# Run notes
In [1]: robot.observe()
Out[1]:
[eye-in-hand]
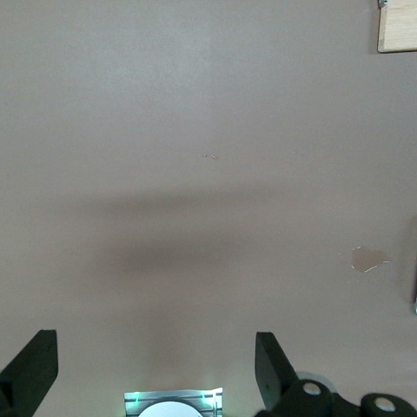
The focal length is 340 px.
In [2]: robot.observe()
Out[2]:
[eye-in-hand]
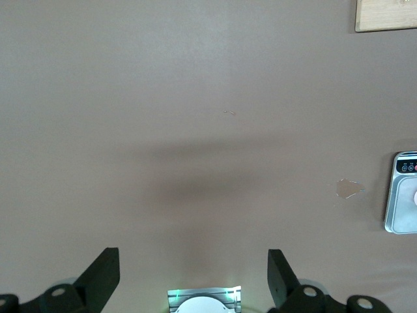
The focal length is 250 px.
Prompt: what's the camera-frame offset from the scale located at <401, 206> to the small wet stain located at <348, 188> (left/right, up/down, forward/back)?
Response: Left 109 mm, up 36 mm, forward 24 mm.

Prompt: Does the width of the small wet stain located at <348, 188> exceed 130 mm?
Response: Nope.

